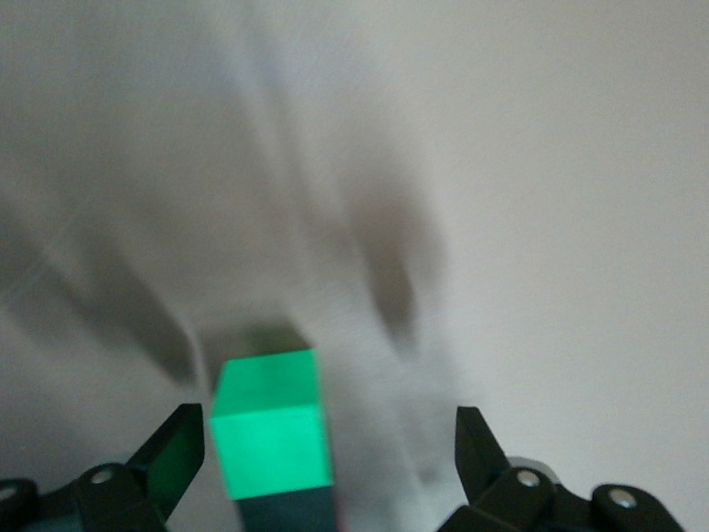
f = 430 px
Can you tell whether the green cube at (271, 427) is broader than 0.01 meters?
yes
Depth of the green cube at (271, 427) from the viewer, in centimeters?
Approximately 13.1 centimeters.
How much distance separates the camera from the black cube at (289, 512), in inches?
It's about 5.7 inches away.
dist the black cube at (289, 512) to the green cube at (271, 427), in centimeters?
Around 3.8 centimeters, point to point.
